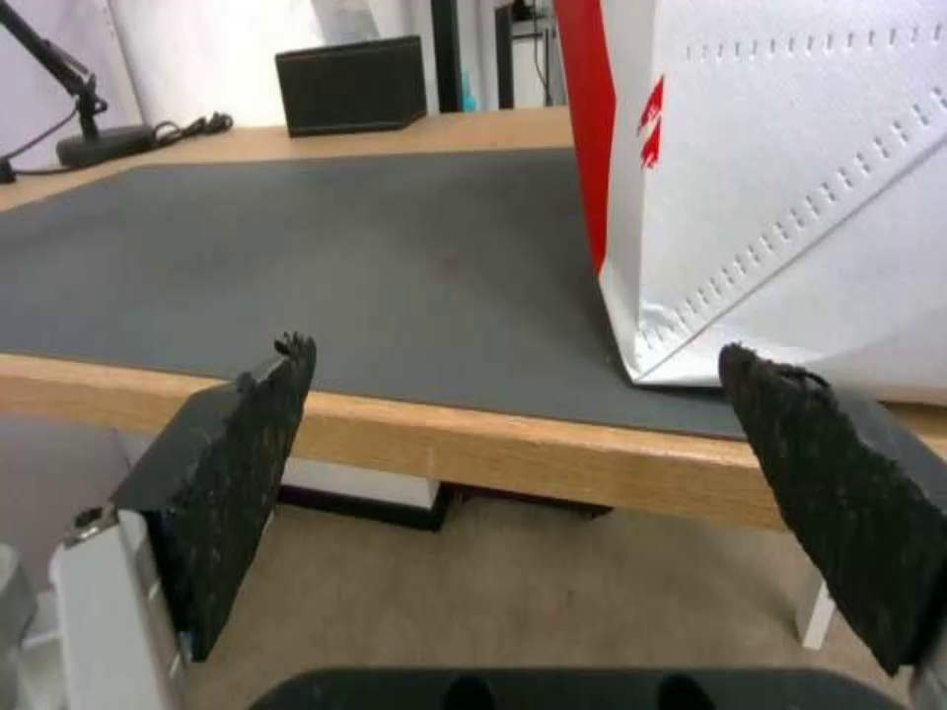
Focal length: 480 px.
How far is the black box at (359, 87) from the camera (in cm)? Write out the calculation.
True size ≈ 22.7 cm
Edge pixels: (282, 98), (424, 79)
Apparent size = sqrt((424 - 282)^2 + (98 - 79)^2) = 143 px
Distance = focal length * true size / apparent size = 480 * 22.7 / 143 = 76.2 cm
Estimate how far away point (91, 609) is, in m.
0.061
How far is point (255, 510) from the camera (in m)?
0.094
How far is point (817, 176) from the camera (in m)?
0.175
